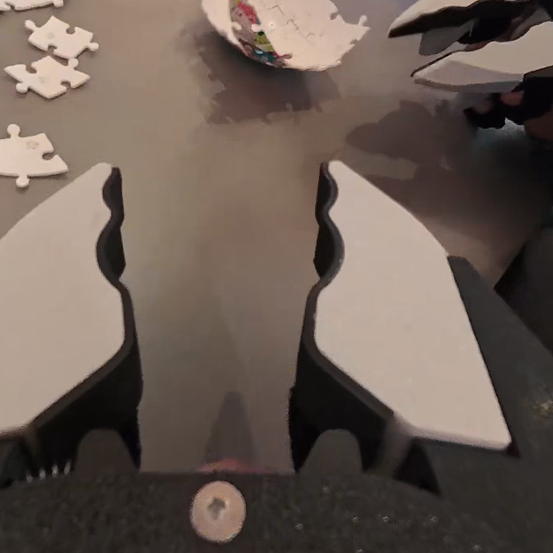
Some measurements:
Checking: how far is the point at x=24, y=452 from my camera right now, in inches?
Answer:
2.5
Checking: how far is the point at x=175, y=23 from my camera right now, in inches?
Answer:
10.9
Checking: how far is the point at x=390, y=353 from my camera right now, in inches?
Answer:
3.0
